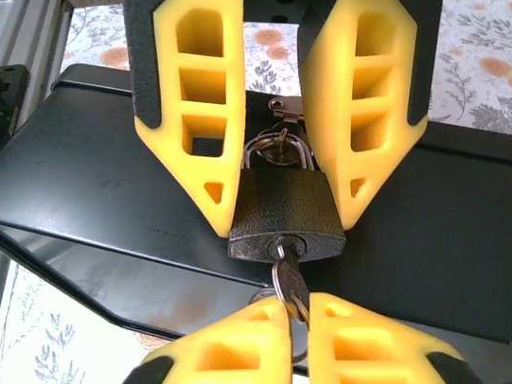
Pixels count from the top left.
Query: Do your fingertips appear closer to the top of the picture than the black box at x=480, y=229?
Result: No.
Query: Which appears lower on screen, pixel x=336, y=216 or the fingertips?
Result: The fingertips are lower in the image.
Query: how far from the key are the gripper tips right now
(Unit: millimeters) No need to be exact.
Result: That's about 9 millimeters.
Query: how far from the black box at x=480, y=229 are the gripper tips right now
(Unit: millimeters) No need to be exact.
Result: That's about 76 millimeters.
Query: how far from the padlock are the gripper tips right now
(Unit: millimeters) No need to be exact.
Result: That's about 25 millimeters.
